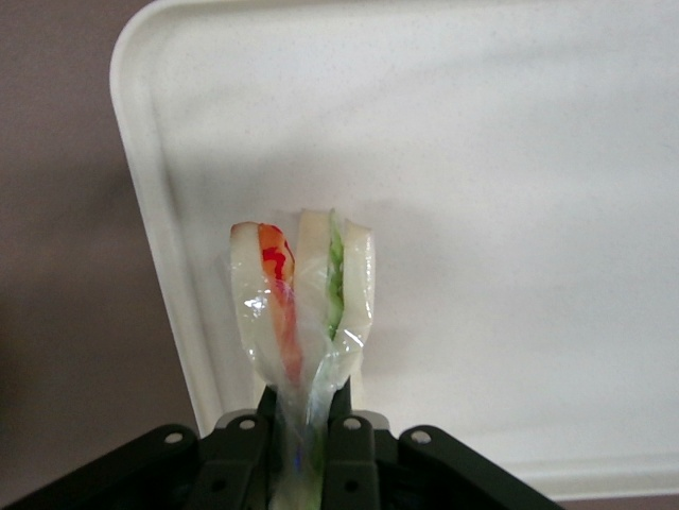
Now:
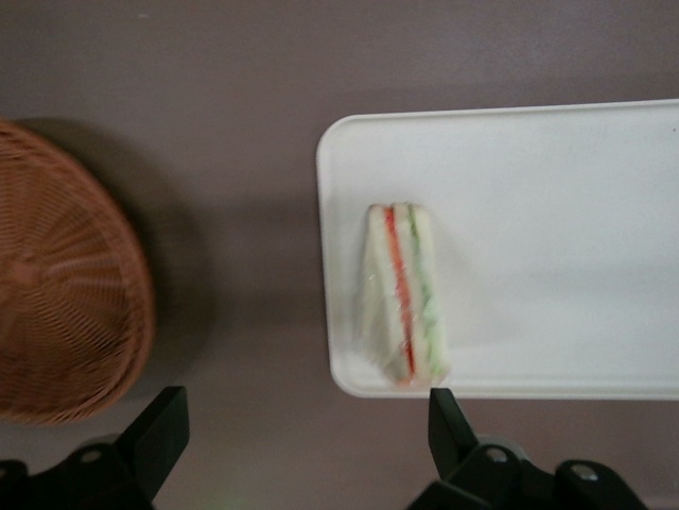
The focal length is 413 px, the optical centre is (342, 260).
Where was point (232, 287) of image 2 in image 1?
[15, 354]
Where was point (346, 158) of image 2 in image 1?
[183, 100]
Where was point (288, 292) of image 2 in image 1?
[119, 357]
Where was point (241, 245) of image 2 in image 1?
[12, 281]
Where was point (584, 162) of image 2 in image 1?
[654, 89]
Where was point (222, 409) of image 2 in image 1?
out of view
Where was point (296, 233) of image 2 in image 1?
[113, 252]
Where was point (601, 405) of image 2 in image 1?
[653, 494]
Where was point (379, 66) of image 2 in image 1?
out of view
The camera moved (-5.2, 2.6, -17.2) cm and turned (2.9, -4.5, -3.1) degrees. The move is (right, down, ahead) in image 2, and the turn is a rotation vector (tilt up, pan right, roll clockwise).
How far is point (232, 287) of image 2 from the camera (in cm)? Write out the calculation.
Match in image 1: (15, 354)
Lens distortion: small
Without the rotation = (15, 354) rotated by (-2.9, 4.5, 3.1) degrees = (57, 354)
Disparity in x = 57 - 232 = -175 px
Pixels from centre = 57 - 342 = -285 px
Depth = (focal length · move right - pixels from centre · move ahead) / disparity = (413 · (-5.2) - (-285) · (-17.2)) / (-175) = (-2147.6 - 4902) / (-175) = -7049.6 / (-175) = 40.3 cm
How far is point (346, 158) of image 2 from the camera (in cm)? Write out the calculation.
Match in image 1: (183, 100)
Lens distortion: small
Without the rotation = (183, 100) rotated by (-2.9, 4.5, 3.1) degrees = (230, 120)
Disparity in x = 230 - 346 = -116 px
Pixels from centre = 230 - 342 = -112 px
Depth = (focal length · move right - pixels from centre · move ahead) / disparity = (413 · (-5.2) - (-112) · (-17.2)) / (-116) = (-2147.6 - 1926.4) / (-116) = -4074 / (-116) = 35.1 cm
